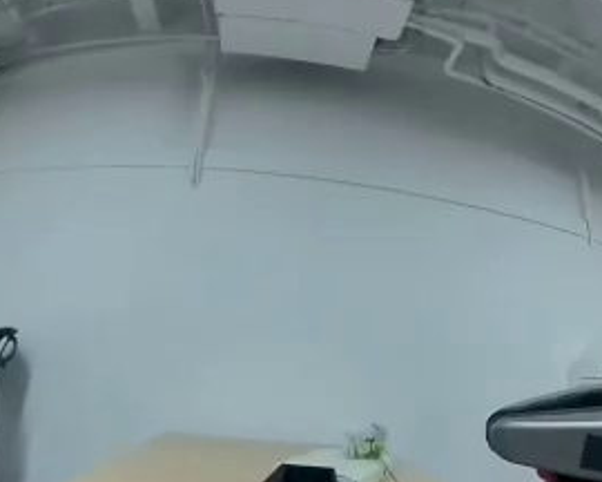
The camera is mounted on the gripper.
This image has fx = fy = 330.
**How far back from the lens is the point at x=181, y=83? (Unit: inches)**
81.7in.

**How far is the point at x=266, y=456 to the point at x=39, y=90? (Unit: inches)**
104.9in.

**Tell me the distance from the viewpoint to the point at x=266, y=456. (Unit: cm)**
99.2cm.

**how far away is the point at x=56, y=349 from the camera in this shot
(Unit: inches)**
54.8in.

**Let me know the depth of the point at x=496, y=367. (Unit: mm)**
1550mm.

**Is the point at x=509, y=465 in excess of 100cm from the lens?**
Yes.

